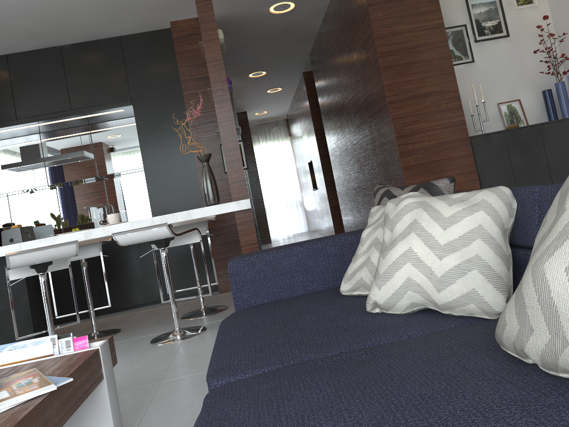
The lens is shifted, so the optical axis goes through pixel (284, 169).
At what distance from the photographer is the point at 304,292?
206 centimetres

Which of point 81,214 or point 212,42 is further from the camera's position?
point 81,214

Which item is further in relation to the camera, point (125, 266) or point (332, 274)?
point (125, 266)

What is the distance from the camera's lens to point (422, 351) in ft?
3.55

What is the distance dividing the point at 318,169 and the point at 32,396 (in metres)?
6.55

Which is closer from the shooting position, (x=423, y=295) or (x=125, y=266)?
(x=423, y=295)

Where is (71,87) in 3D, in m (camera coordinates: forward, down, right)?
(4.61, -0.78, -1.99)

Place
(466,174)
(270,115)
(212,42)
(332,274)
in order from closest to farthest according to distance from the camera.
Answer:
(332,274) < (212,42) < (466,174) < (270,115)

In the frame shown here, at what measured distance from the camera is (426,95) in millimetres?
3660

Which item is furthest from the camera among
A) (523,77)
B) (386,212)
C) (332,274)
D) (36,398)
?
(523,77)

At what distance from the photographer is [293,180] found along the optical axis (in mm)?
10659

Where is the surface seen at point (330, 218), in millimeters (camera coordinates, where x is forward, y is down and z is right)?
(7283, 728, 689)

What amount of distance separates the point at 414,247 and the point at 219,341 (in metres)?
0.68

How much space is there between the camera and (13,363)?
5.31 feet

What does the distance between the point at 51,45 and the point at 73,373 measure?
399 centimetres

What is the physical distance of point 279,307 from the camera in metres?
1.78

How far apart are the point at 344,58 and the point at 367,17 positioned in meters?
0.95

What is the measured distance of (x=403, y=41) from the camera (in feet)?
12.1

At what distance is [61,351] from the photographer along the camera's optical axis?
1648 mm

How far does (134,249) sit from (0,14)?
2.23m

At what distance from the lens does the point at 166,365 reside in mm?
2491

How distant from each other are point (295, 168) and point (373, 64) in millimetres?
6917

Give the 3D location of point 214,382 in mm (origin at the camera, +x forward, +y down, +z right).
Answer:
(1216, 528, -173)
